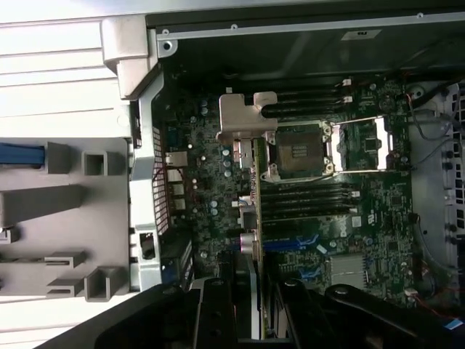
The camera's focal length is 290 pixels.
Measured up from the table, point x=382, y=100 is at two centimetres.
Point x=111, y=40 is seventeen centimetres above the table.
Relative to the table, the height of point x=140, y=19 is seventeen centimetres.
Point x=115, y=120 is zero centimetres above the table.
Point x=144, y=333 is twenty-nine centimetres above the table.
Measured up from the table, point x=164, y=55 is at sixteen centimetres.
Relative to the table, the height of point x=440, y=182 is zero centimetres.
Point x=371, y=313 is twenty-nine centimetres above the table.
